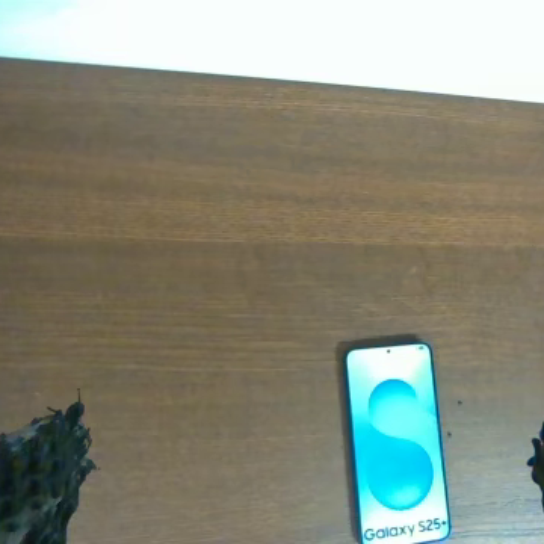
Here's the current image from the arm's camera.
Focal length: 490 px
The phone at (390, 384) has a depth from the camera of sixteen inches.
To bring the tool in line with the phone at (390, 384), nudge it right.
